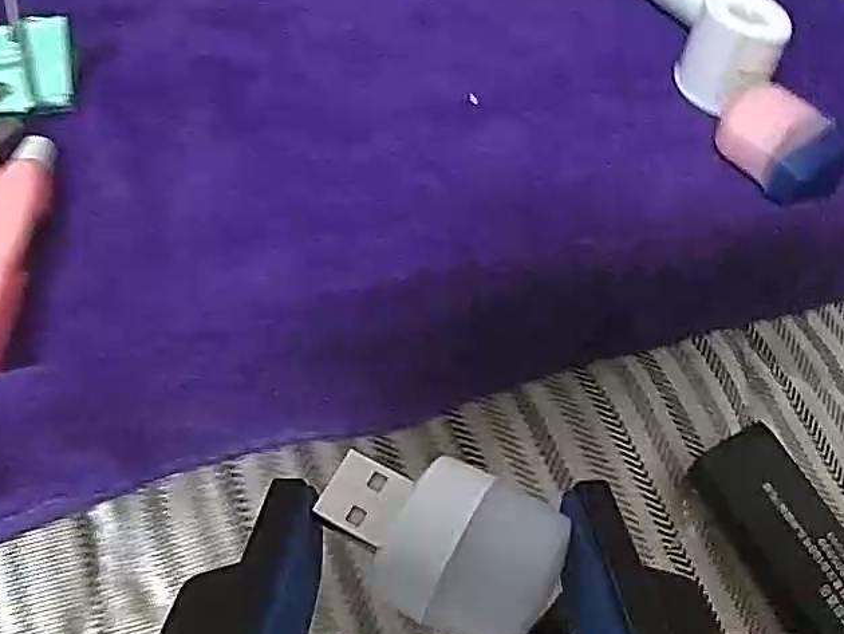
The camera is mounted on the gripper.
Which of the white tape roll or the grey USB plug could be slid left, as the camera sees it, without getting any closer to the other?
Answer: the grey USB plug
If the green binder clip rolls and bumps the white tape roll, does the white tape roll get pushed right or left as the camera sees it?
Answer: right
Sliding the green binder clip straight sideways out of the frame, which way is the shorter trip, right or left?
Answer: left
